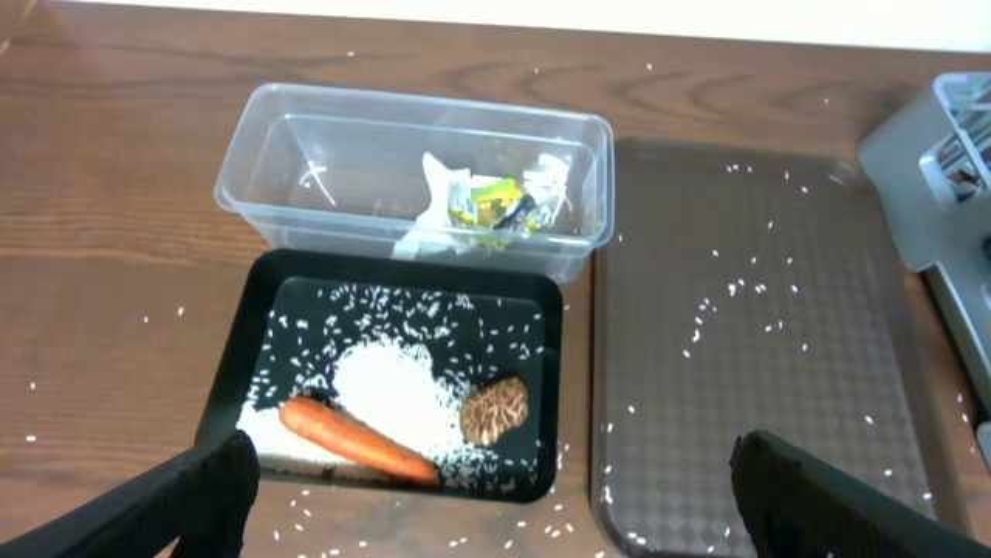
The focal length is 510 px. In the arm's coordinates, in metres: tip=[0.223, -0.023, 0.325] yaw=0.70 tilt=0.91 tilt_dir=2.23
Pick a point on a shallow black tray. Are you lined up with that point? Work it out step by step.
Shallow black tray: pixel (287, 270)
Spot straight below the gripper: (472, 505)
Error right in the image ~ -0.176 m
Error up in the image ~ 0.193 m
Image right, in the arm's axes = (cos(yaw), sin(yaw)) = (cos(0.70), sin(0.70)) = (0.765, 0.644)
Image up, in the arm's axes = (-sin(yaw), cos(yaw)) = (-0.644, 0.765)
Move = error right * image right + error up * image up = -0.176 * (0.765, 0.644) + 0.193 * (-0.644, 0.765) = (-0.259, 0.034) m
Goal = tip + move = (0.223, -0.023) + (-0.259, 0.034) = (-0.036, 0.011) m
Length of the move = sqrt((-0.259)**2 + 0.034**2) = 0.261 m
Lined up (within 0.02 m)? 0.261 >= 0.02, so no
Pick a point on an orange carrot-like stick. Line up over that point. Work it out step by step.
Orange carrot-like stick: pixel (307, 417)
Spot straight below the gripper: (472, 505)
Error right in the image ~ -0.132 m
Error up in the image ~ 0.060 m
Image right, in the arm's axes = (cos(yaw), sin(yaw)) = (cos(0.70), sin(0.70)) = (0.765, 0.644)
Image up, in the arm's axes = (-sin(yaw), cos(yaw)) = (-0.644, 0.765)
Move = error right * image right + error up * image up = -0.132 * (0.765, 0.644) + 0.060 * (-0.644, 0.765) = (-0.140, -0.039) m
Goal = tip + move = (0.223, -0.023) + (-0.140, -0.039) = (0.083, -0.062) m
Length of the move = sqrt((-0.140)**2 + (-0.039)**2) = 0.145 m
Lined up before the move (within 0.02 m)? 0.145 >= 0.02, so no
